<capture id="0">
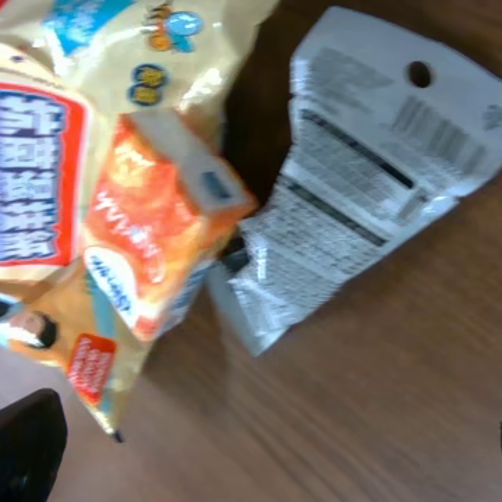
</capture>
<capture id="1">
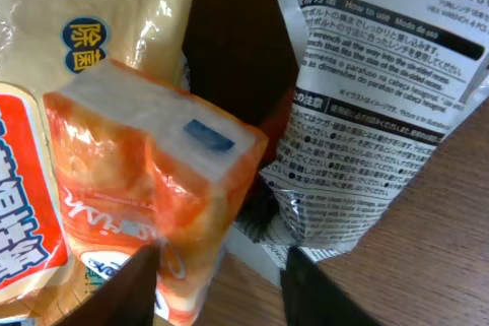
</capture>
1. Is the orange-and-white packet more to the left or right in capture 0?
left
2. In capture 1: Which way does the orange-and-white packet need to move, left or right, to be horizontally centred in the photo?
right
